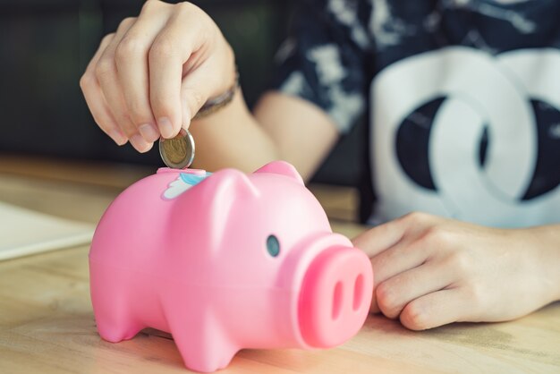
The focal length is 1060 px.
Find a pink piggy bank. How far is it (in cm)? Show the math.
Position in the image: (226, 266)
Opposite edges: (89, 252), (371, 279)
Size in pixels = √((371 − 89)² + (279 − 252)²) = 283 px
Real size ≈ 15.5 cm
Depth = focal length × real size / size in pixels = 1060 × 15.5 / 283 = 58.1 cm
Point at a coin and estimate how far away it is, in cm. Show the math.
Position in the image: (177, 150)
Opposite edges: (167, 165), (190, 132)
Size in pixels = √((190 − 167)² + (165 − 132)²) = 40 px
Real size ≈ 2.6 cm
Depth = focal length × real size / size in pixels = 1060 × 2.6 / 40 = 68.9 cm
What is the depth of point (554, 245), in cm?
73.5
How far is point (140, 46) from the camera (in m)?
0.68
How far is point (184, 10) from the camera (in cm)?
71.6
